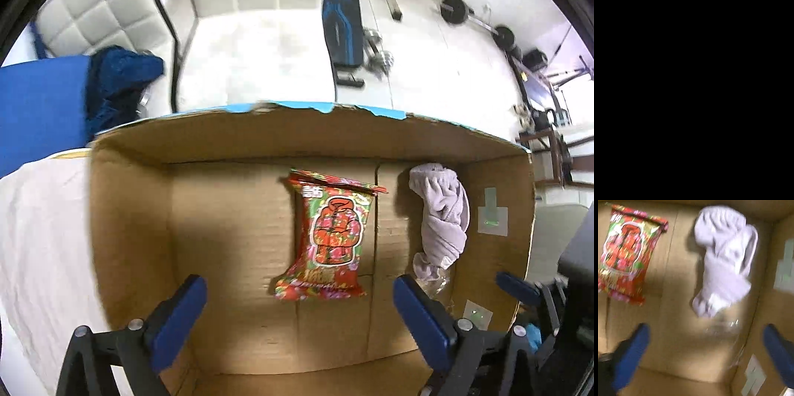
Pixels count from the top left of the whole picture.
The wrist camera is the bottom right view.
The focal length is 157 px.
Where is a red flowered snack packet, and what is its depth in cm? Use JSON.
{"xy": [626, 252], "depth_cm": 15.8}
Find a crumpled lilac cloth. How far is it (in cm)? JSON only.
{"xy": [727, 257], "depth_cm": 13.9}
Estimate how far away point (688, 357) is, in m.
0.197
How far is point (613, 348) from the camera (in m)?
0.195
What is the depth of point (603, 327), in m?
0.192
